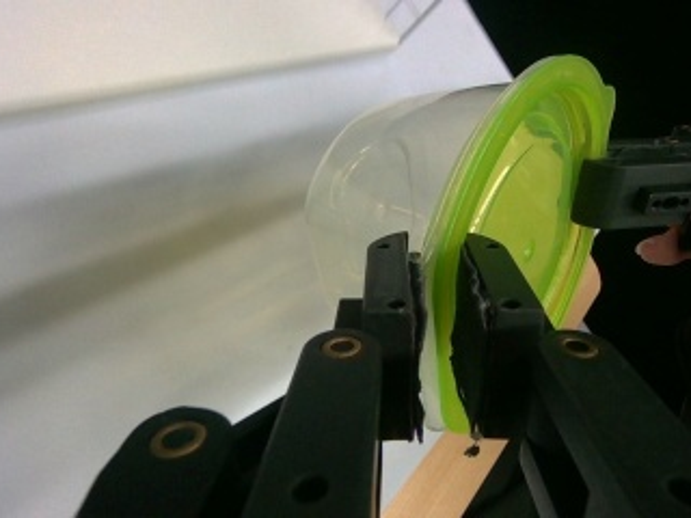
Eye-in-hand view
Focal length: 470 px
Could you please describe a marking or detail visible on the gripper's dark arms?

The dark arms have round, brass-coloured rings set into them.

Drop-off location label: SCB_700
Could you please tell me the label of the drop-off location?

SCB_700

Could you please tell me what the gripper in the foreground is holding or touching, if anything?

The rim of a lidded plastic container

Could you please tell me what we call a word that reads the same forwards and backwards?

A palindrome

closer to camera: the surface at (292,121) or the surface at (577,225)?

surface at (577,225)

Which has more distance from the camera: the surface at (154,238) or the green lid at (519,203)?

surface at (154,238)

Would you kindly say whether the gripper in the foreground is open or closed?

The gripper is closed around the edge of an object.

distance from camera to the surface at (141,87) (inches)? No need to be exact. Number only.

9

